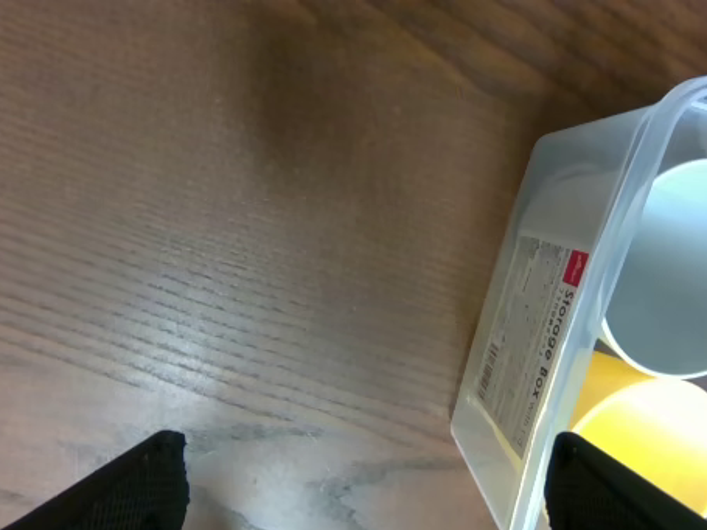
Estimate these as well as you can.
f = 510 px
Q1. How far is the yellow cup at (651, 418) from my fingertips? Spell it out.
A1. fifteen centimetres

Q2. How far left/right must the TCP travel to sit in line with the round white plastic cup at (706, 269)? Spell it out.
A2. right by fourteen centimetres

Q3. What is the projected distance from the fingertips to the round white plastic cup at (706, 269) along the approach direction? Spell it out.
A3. twelve centimetres

